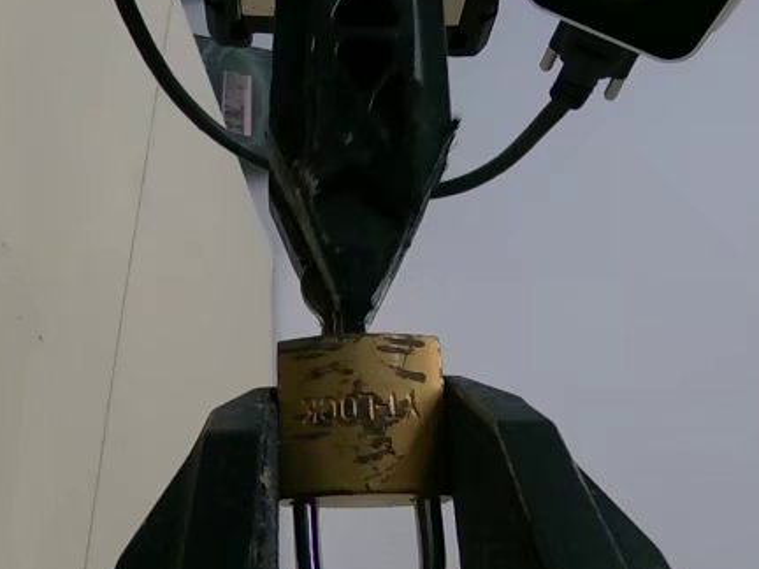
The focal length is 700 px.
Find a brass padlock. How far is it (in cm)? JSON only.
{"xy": [359, 417], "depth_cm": 9.3}
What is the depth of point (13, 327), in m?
0.301
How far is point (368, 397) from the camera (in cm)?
9.3
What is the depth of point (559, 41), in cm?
14.9
